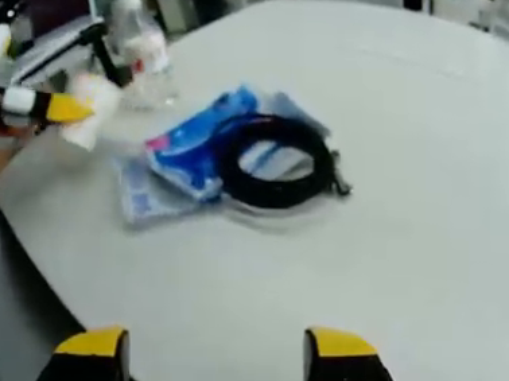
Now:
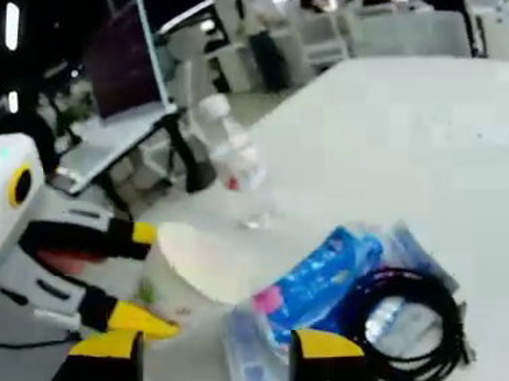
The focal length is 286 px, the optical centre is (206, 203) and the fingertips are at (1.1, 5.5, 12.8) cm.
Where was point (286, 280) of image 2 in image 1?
[174, 131]
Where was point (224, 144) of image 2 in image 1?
[136, 36]
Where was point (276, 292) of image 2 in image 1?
[165, 139]
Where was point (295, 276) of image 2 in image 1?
[183, 128]
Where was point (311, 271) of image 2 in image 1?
[197, 123]
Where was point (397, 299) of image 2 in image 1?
[270, 142]
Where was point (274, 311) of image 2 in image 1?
[161, 151]
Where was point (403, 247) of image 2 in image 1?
[278, 103]
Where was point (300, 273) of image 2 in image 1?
[187, 126]
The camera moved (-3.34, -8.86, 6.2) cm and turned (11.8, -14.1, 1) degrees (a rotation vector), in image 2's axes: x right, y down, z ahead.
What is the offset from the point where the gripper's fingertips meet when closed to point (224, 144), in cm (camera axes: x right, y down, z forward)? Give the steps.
In image 1: (136, 36)
Lens distortion: too large to triangulate
Estimated depth ≈ 31.7 cm
Right of the camera = (x - centre x) * depth / focal length = (224 - 206) * 31.7 / 286 = 2.0 cm
Down from the camera = (y - centre y) * depth / focal length = (144 - 203) * 31.7 / 286 = -6.5 cm
Offset = (right, down, depth) - fingertips = (2.0, -6.5, 31.7) - (1.1, 5.5, 12.8) = (0.9, -12.0, 18.9) cm
If I closed now, would that point be between the fingertips? no
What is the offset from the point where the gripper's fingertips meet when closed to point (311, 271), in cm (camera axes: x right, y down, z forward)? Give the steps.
In image 1: (197, 123)
Lens distortion: too large to triangulate
Estimated depth ≈ 25.4 cm
Right of the camera ≈ 10.0 cm
Down from the camera ≈ 6.5 cm
Offset = (right, down, depth) - fingertips = (10.0, 6.5, 25.4) - (1.1, 5.5, 12.8) = (8.9, 1.0, 12.6) cm
If I closed now, would that point be between the fingertips? no
